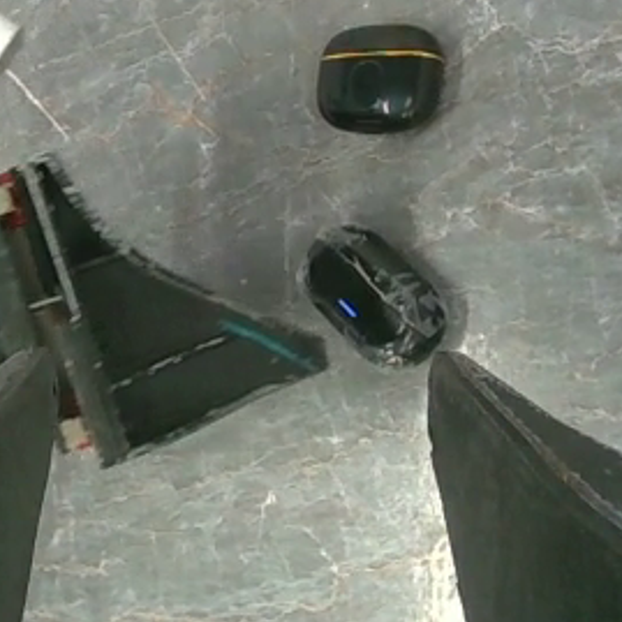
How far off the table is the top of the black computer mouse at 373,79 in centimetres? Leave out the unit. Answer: 2.4
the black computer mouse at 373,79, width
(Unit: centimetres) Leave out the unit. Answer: 5.2
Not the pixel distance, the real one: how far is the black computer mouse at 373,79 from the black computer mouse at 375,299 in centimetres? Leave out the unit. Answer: 8.9
